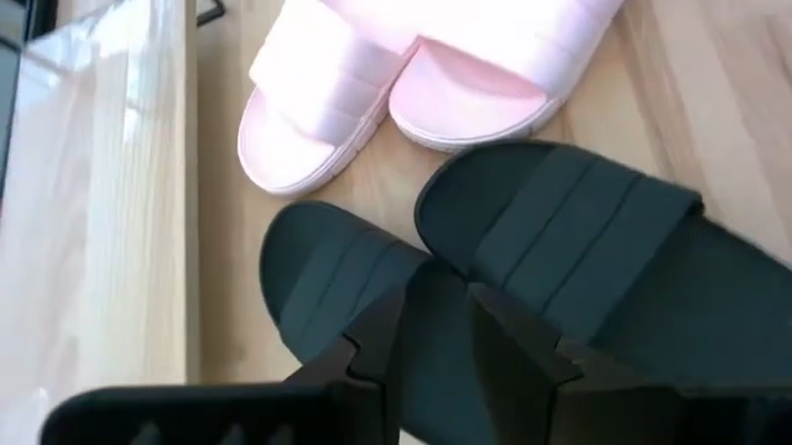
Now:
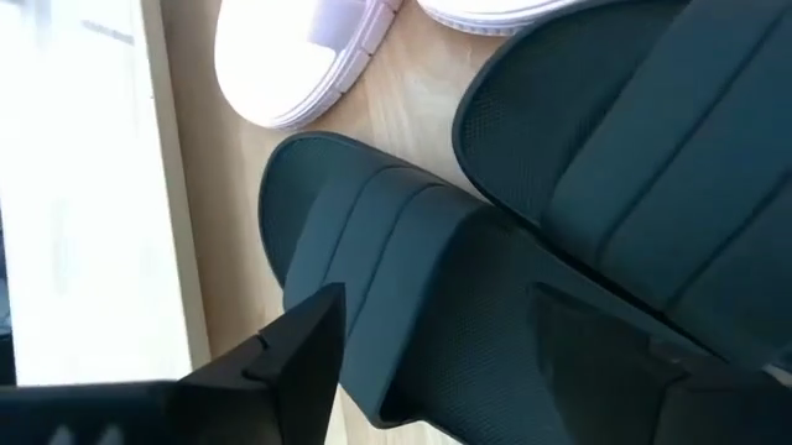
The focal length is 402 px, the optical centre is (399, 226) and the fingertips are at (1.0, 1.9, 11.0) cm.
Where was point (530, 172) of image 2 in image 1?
[462, 238]
